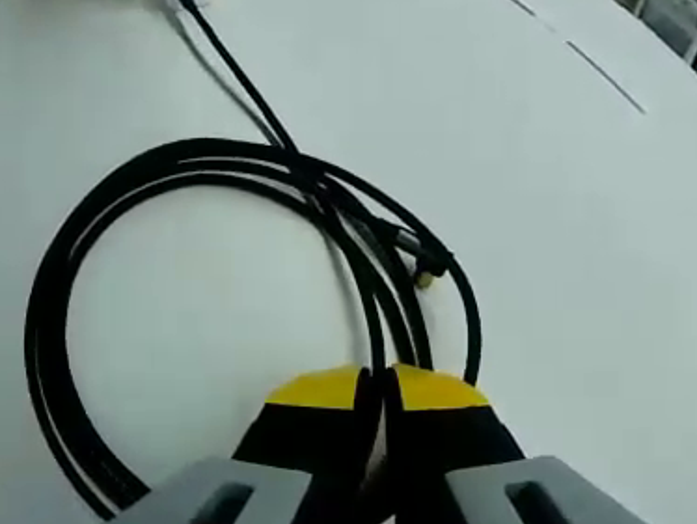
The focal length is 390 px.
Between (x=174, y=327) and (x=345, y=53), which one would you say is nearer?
(x=174, y=327)

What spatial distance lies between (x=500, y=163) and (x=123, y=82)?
0.719 feet

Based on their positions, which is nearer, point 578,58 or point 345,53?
point 345,53

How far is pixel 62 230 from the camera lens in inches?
4.96

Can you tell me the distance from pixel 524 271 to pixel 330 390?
0.396 ft

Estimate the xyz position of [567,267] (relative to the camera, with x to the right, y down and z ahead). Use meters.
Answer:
(0.113, 0.006, 0.183)

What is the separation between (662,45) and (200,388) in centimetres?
105.4

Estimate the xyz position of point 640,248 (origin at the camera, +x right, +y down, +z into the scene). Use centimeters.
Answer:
(18.9, -0.1, 20.6)

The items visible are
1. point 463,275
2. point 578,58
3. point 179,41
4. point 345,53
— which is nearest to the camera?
point 463,275

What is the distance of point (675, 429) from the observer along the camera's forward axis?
0.148 metres

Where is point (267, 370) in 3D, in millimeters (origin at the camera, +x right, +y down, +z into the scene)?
(-28, 38, 131)

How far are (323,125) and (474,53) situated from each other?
16.7 cm

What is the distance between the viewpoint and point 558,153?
0.229 metres

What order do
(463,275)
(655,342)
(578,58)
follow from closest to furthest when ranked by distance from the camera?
(463,275), (655,342), (578,58)

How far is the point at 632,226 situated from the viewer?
21.4 centimetres

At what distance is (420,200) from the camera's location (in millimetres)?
182

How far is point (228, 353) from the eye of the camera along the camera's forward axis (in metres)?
0.130

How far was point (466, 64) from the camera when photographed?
0.841 ft

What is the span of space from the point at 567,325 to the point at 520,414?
0.053 m

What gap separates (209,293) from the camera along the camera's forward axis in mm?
138

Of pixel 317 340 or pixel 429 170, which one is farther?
pixel 429 170

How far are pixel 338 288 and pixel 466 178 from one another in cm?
9.6

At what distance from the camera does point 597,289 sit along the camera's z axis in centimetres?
18.1
